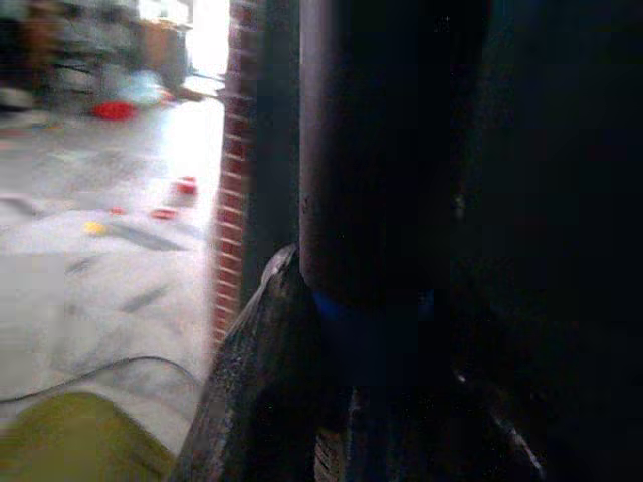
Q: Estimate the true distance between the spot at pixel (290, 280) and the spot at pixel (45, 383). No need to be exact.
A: ~1.10 metres
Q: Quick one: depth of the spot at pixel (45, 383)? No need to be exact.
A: ~0.92 metres
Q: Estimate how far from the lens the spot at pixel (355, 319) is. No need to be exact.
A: ~0.06 metres
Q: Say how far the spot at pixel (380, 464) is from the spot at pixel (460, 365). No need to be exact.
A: ~0.02 metres
